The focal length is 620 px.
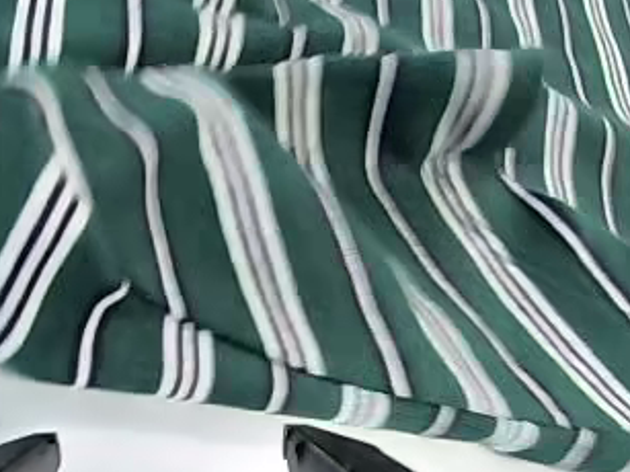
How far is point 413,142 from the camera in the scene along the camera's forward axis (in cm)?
19.5

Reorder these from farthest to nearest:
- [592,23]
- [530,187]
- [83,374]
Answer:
[592,23] → [530,187] → [83,374]

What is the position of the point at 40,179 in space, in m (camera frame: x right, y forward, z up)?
(-0.055, 0.123, 0.012)

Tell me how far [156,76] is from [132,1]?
0.090 feet

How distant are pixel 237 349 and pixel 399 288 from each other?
5.4 centimetres

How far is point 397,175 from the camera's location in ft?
0.639

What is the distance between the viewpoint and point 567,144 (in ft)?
0.788

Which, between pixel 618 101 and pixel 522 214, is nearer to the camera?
pixel 522 214

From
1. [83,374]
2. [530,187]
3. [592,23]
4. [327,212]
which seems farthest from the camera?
[592,23]

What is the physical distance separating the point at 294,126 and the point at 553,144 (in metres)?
0.103

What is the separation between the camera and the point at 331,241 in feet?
0.533

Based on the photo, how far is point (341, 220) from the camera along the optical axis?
170 millimetres

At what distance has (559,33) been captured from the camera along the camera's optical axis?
0.285 metres

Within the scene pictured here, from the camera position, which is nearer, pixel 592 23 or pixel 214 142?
pixel 214 142

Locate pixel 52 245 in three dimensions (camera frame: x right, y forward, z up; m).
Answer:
(-0.053, 0.122, -0.001)

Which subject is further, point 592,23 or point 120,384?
point 592,23

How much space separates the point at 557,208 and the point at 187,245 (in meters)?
0.127

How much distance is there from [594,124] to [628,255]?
0.057 meters

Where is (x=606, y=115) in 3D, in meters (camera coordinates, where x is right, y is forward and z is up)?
(0.103, 0.263, 0.040)

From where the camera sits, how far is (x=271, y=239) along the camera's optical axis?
15.0 cm

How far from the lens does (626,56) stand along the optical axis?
0.993 ft

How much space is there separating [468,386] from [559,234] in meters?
0.064

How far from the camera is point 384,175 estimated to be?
7.58 inches
